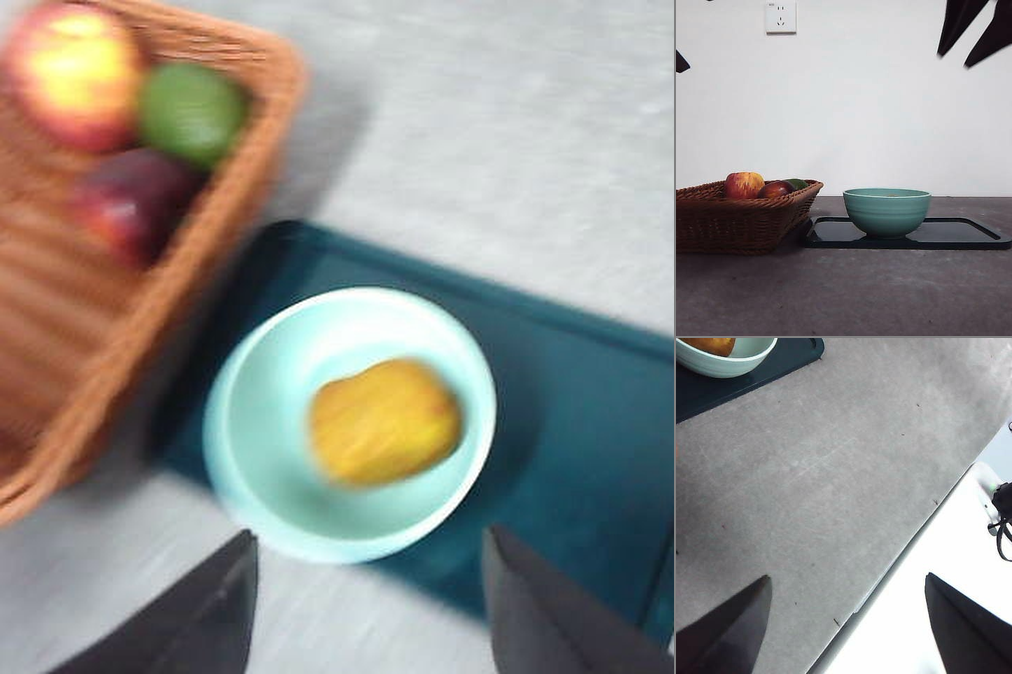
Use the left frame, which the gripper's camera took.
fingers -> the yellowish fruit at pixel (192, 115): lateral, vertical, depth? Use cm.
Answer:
left: 9.0 cm, up: 6.5 cm, forward: 29.1 cm
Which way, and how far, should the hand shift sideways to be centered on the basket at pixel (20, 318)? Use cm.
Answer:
left: 19.8 cm
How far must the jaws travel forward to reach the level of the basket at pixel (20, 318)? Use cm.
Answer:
about 29.3 cm
